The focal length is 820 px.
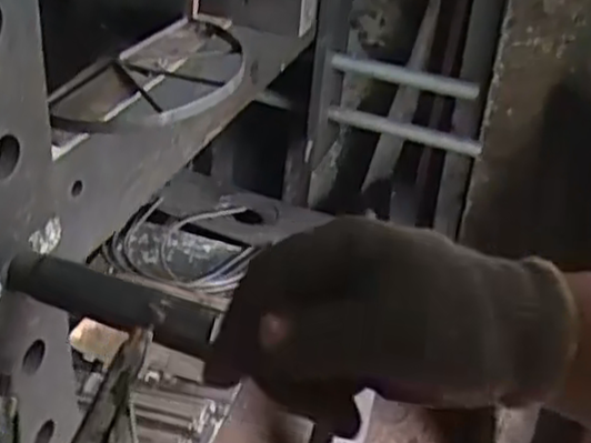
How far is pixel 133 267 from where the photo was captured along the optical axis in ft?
4.429

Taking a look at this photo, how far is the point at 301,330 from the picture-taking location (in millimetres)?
310

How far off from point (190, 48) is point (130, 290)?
0.921 feet

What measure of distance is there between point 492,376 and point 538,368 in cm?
2.0

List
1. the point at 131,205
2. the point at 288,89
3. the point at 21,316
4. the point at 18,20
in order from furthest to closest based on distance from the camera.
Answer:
the point at 288,89 > the point at 131,205 > the point at 21,316 > the point at 18,20

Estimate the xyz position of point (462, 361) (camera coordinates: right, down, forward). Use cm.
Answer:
(6.4, 5.4, 33.2)

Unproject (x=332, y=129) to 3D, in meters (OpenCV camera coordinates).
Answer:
(0.061, -0.154, 1.364)

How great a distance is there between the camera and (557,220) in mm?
1563

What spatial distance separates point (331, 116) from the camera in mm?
1336

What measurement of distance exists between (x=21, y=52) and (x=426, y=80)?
2.668ft

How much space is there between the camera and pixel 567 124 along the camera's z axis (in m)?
1.437

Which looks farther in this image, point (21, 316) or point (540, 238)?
point (540, 238)

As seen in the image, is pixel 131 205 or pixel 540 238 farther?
pixel 540 238

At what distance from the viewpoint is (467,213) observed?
1.589m

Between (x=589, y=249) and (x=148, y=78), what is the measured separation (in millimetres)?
1106

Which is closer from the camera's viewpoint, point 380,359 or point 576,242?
point 380,359

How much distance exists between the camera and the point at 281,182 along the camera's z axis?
155.3 centimetres

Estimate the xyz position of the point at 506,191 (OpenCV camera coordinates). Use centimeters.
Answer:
(38.2, -5.7, 154.1)

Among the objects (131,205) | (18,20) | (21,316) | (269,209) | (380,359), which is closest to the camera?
(380,359)

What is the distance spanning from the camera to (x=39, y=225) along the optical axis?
575 mm

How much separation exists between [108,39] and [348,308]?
691 millimetres

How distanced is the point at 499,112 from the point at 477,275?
1.148 meters

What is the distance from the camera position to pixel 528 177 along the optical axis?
4.978ft
